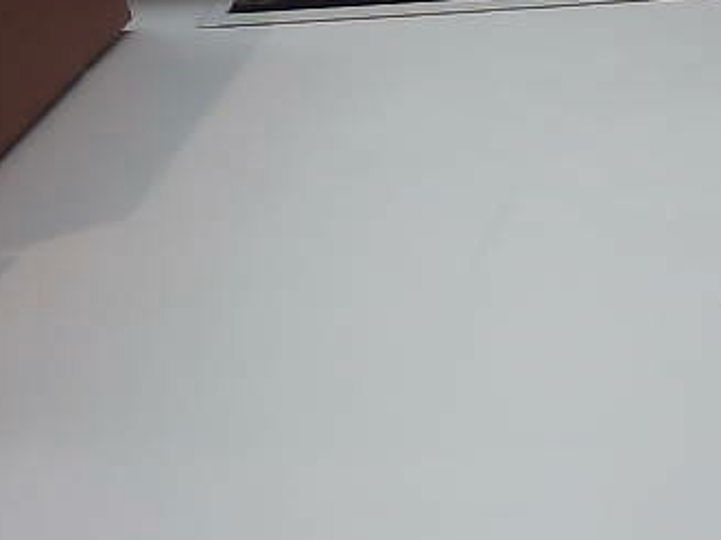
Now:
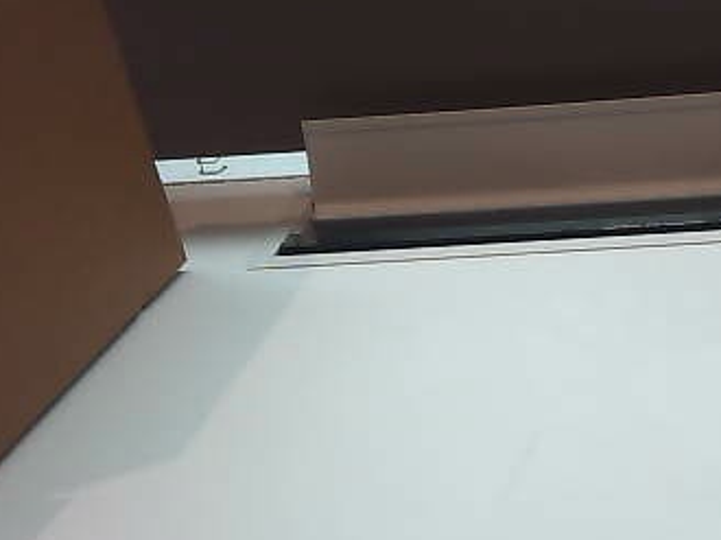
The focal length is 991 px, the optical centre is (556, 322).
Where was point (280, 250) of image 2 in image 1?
[233, 8]
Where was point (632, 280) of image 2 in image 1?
[618, 37]
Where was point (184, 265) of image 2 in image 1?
[129, 24]
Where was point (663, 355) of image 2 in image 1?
[649, 112]
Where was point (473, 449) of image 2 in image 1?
[443, 207]
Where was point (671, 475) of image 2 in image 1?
[655, 231]
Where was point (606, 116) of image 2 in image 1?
out of view
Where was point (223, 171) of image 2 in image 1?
out of view
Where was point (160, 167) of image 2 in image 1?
out of view
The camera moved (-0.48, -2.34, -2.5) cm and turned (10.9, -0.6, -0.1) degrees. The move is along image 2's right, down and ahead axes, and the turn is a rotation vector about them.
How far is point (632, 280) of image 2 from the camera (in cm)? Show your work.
Same point in image 1: (618, 37)
Lens distortion: small
Without the rotation = (618, 37) rotated by (-10.9, 0.6, 0.1) degrees = (626, 233)
Disparity in y = 233 − 280 = -47 px
Pixels from centre = 233 − 322 = -89 px
Depth = (focal length × move down − pixels from centre × move ahead) ÷ disparity = (991 × (-2.34) − (-89) × (-2.5)) ÷ (-47) = (-2318.94 − 222.5) ÷ (-47) = -2541.44 ÷ (-47) = 54.1 cm
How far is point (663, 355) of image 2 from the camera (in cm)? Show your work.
Same point in image 1: (649, 112)
Lens distortion: small
Without the rotation = (649, 112) rotated by (-10.9, 0.6, 0.1) degrees = (658, 304)
Disparity in y = 304 − 355 = -51 px
Pixels from centre = 304 − 322 = -18 px
Depth = (focal length × move down − pixels from centre × move ahead) ÷ disparity = (991 × (-2.34) − (-18) × (-2.5)) ÷ (-51) = (-2318.94 − 45) ÷ (-51) = -2363.94 ÷ (-51) = 46.4 cm
